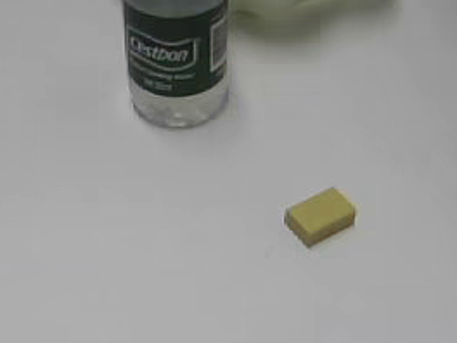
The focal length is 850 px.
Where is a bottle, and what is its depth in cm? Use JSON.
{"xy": [175, 19], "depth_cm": 44.2}
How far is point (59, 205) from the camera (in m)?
0.461
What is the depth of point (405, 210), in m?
0.462
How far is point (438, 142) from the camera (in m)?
0.495
